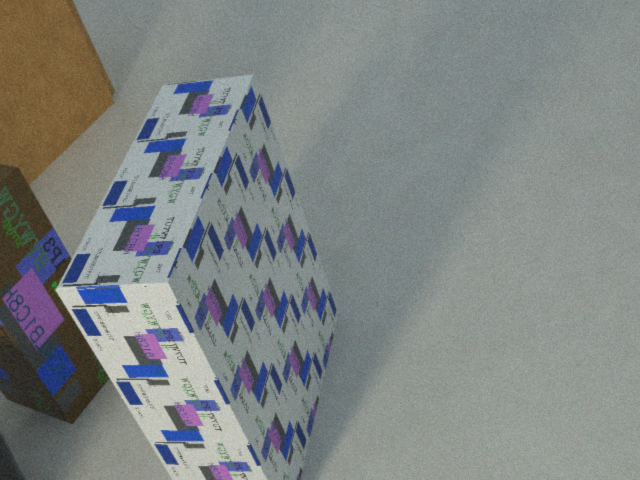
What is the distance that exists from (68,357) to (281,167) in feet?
0.700

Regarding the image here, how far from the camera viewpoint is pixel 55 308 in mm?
661

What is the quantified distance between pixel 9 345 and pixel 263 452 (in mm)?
207

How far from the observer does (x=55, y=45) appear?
0.947 meters

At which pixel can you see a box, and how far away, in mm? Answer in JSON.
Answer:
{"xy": [208, 288], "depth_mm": 493}

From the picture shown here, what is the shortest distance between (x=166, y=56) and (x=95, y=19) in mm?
175

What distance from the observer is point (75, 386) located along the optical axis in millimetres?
691

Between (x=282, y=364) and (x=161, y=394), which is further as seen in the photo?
(x=282, y=364)

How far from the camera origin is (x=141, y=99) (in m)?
1.018

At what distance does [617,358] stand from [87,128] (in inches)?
24.07

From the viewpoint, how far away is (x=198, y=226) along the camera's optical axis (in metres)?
0.485

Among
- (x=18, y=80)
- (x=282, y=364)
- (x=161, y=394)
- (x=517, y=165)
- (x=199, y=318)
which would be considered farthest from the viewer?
(x=18, y=80)

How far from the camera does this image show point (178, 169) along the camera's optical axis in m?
0.519

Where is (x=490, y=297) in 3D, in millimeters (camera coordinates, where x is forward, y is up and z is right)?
(684, -41, 122)

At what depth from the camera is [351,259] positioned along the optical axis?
29.54 inches

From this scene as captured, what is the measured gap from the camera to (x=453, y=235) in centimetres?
74.1

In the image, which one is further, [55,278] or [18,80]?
[18,80]

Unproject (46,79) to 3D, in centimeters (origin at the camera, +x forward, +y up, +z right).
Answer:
(94.5, 15.8, -27.0)
